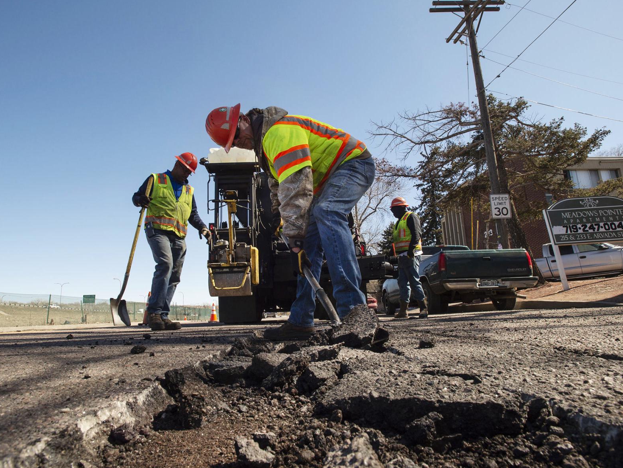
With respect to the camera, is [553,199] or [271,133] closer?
[271,133]

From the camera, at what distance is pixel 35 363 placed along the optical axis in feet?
8.06

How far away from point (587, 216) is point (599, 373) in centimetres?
1014

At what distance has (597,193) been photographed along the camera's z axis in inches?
736

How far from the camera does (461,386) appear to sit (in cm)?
143

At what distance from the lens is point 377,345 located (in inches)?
94.7

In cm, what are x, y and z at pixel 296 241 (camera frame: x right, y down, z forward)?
(-11, 6, 321)

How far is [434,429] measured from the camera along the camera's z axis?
3.93 feet

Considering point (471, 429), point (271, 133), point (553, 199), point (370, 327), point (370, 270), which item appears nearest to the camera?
point (471, 429)

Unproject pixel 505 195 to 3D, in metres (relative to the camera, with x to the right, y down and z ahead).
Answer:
(5.50, -1.08, 12.21)

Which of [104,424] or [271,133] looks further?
[271,133]

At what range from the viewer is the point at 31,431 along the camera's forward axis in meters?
1.20

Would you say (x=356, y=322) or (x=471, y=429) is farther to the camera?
(x=356, y=322)

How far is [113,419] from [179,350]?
1473 mm

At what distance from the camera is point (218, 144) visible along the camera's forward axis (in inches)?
147

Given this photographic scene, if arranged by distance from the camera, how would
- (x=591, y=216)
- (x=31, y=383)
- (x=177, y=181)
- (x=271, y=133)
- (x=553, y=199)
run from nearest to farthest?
(x=31, y=383) < (x=271, y=133) < (x=177, y=181) < (x=591, y=216) < (x=553, y=199)

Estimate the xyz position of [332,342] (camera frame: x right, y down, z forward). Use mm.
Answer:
(117, 593, 2367)

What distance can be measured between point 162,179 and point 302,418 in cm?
493

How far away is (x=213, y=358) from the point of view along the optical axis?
7.92 ft

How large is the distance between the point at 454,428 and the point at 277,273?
638 cm

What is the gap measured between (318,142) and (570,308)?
18.6 ft

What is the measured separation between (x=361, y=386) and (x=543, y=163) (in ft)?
56.7

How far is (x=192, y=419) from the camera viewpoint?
1530mm
